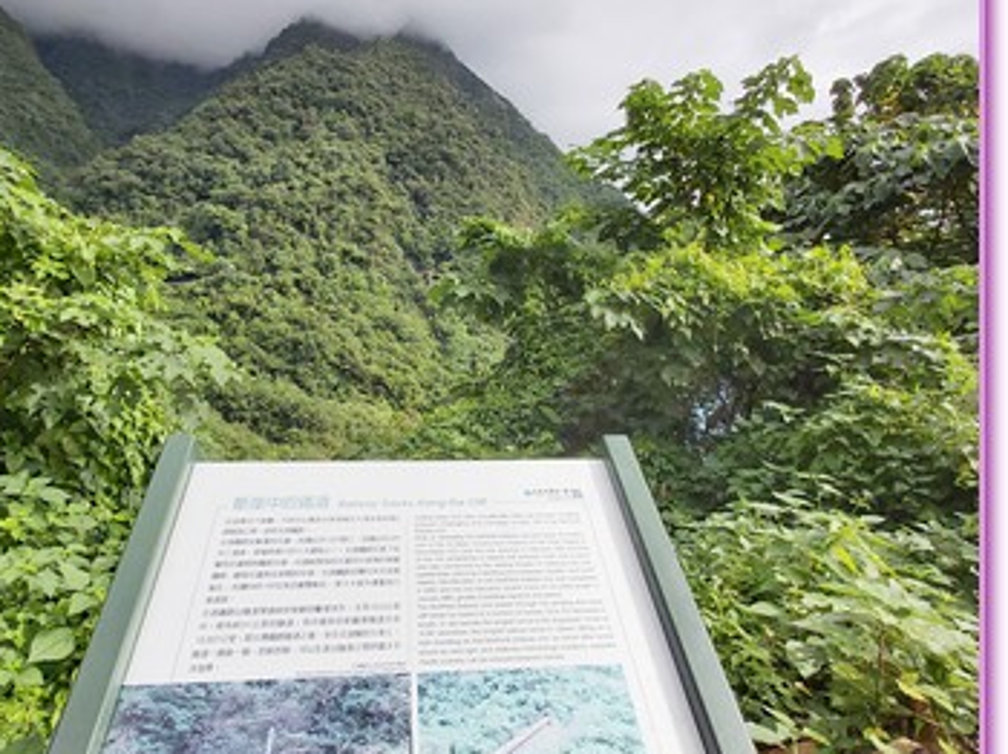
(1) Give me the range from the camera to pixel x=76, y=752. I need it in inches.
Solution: The camera is 36.9 inches from pixel x=76, y=752.
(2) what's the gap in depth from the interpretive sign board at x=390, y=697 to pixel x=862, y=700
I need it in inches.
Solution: The gap is 15.4 inches.
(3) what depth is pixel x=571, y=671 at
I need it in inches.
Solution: Roughly 42.2 inches from the viewpoint.
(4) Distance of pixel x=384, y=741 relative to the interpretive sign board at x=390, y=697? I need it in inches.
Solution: My estimate is 2.2 inches.
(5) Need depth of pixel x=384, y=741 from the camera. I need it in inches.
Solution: It's about 38.7 inches away.
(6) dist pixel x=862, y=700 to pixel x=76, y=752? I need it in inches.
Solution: It's about 48.3 inches.
